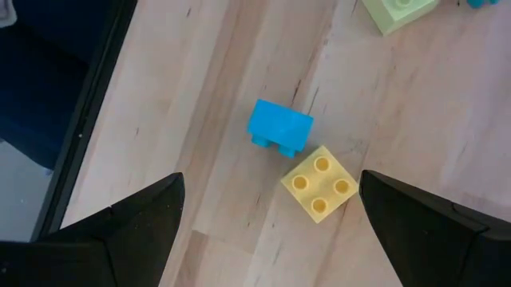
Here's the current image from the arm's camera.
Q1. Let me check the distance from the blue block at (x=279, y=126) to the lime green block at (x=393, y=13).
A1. 9.1 cm

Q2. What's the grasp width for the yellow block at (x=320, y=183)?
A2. 3.1 cm

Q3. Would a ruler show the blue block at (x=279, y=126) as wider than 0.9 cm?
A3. yes

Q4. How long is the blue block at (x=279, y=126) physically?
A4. 3.1 cm

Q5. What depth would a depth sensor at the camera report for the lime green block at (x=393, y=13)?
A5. 14.5 cm

